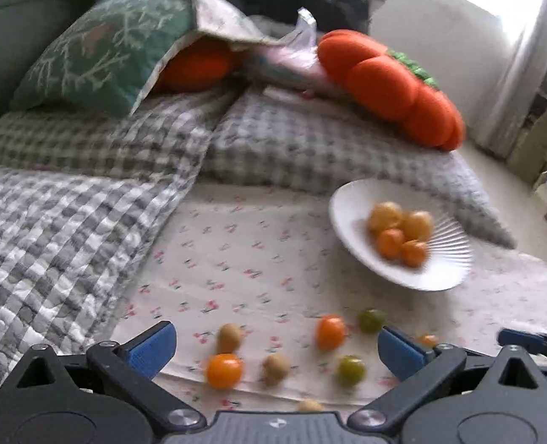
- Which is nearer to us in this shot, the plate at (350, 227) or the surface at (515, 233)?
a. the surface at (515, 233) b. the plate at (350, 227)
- b
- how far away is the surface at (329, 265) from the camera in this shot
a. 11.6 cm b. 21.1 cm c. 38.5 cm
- c
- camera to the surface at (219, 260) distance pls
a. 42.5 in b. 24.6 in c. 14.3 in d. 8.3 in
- c
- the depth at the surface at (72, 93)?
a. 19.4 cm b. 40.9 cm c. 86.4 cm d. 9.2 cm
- b
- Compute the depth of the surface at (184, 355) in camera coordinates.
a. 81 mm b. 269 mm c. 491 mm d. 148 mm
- b
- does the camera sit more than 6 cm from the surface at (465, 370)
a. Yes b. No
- a
